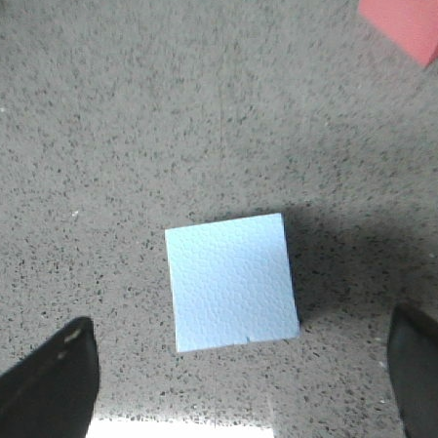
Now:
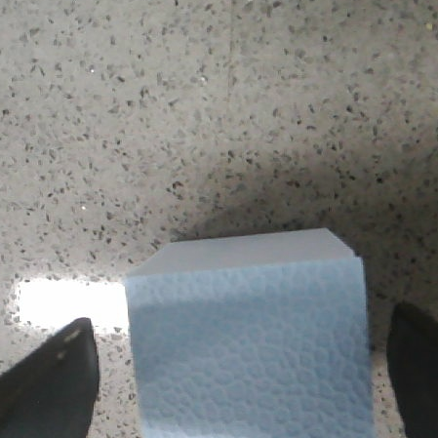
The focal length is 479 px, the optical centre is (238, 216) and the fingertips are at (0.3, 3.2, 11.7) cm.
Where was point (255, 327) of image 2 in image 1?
[230, 250]
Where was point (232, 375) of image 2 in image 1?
[219, 275]
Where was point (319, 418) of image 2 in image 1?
[264, 295]
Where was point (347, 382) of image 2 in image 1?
[277, 275]
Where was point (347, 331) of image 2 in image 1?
[276, 249]
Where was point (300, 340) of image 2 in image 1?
[253, 255]
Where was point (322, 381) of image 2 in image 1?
[265, 275]
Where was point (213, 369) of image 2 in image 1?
[209, 272]
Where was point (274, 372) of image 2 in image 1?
[240, 272]
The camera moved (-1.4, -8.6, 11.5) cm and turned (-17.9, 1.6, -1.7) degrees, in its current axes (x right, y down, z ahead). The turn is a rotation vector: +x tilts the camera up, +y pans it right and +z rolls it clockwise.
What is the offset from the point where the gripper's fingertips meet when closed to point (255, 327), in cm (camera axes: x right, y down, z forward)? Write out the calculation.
In image 1: (230, 250)
Lens distortion: small
With the camera's turn undone = (230, 250) rotated by (17.9, -1.6, 1.7) degrees = (217, 97)
Parallax in y = 97 − 327 = -230 px
Pixels from centre = 97 − 216 = -119 px
Depth = (focal length × move down − pixels from centre × move ahead) / parallax = (479 × (-8.6) − (-119) × 11.5) / (-230) = (-4119.4 − (-1368.5)) / (-230) = -2750.9 / (-230) = 12.0 cm
Right of the camera = (x − centre x) × depth / focal length = (255 − 238) × 12.0 / 479 = 0.4 cm
Down from the camera = (y − centre y) × depth / focal length = (327 − 216) × 12.0 / 479 = 2.8 cm
From the fingertips = (right, down, depth) − fingertips = (0.4, 2.8, 12.0) − (0.3, 3.2, 11.7) = (0.1, -0.4, 0.3) cm
Between the fingers? yes
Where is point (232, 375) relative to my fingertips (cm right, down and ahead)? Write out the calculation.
In image 1: (219, 275)
Lens distortion: small
With the camera's turn undone = (219, 275) rotated by (17.9, -1.6, 1.7) degrees = (206, 123)
Parallax in y = 123 − 375 = -252 px
Pixels from centre = 123 − 216 = -93 px
Depth = (focal length × move down − pixels from centre × move ahead) / parallax = (479 × (-8.6) − (-93) × 11.5) / (-252) = (-4119.4 − (-1069.5)) / (-252) = -3049.9 / (-252) = 12.1 cm
Right of the camera = (x − centre x) × depth / focal length = (232 − 238) × 12.1 / 479 = -0.2 cm
Down from the camera = (y − centre y) × depth / focal length = (375 − 216) × 12.1 / 479 = 4.0 cm
From the fingertips = (right, down, depth) − fingertips = (-0.2, 4.0, 12.1) − (0.3, 3.2, 11.7) = (-0.5, 0.8, 0.4) cm
Between the fingers? yes
